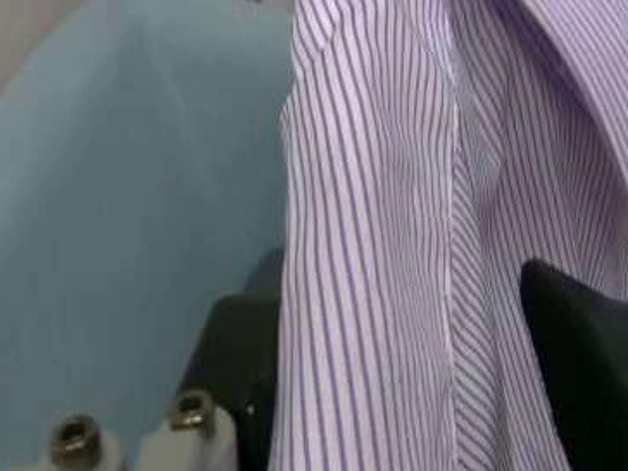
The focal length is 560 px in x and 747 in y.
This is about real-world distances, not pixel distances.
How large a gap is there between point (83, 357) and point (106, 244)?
4.27 inches

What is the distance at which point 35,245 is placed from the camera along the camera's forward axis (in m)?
0.627

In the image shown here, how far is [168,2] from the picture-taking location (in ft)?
2.667

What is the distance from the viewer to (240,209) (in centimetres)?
91.0

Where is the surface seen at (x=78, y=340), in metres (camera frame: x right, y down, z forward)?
(-0.269, 0.092, 0.662)

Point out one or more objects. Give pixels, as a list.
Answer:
- striped cloth (404, 232)

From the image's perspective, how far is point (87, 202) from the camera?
69.4 centimetres

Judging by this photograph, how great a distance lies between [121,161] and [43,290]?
17.0cm

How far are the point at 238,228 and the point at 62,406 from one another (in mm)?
366

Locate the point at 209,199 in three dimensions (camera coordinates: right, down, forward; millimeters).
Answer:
(-158, -40, 885)

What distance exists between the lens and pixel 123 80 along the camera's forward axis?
0.764 meters

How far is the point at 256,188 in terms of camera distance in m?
0.887

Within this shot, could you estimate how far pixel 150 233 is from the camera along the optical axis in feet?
2.562

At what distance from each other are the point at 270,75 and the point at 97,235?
0.898 feet

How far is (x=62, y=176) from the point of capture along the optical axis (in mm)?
669
